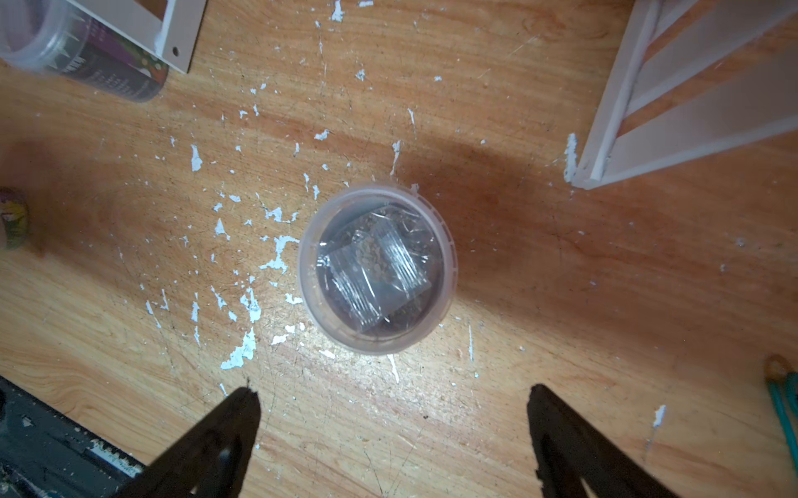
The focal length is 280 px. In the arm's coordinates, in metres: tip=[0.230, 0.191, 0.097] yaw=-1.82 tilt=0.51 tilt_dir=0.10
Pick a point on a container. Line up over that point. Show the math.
Container: at (378, 255)
Going straight down, the gripper lands at: (417, 330)
Error right in the picture ≈ -0.011 m
Error up in the picture ≈ 0.047 m
Picture right, in the arm's axes = (cos(yaw), sin(yaw)) = (cos(-1.82), sin(-1.82)) = (-0.247, -0.969)
Picture up, in the arm's axes = (-sin(yaw), cos(yaw)) = (0.969, -0.247)
Move = error right × picture right + error up × picture up = -0.011 × (-0.247, -0.969) + 0.047 × (0.969, -0.247) = (0.048, -0.001) m
Target = tip + move = (0.230, 0.191) + (0.048, -0.001) = (0.278, 0.190) m
Length of the move = √(0.048² + (-0.001)²) = 0.048 m
Already lined up (within 0.02 m)? 0.048 ≥ 0.02, so no
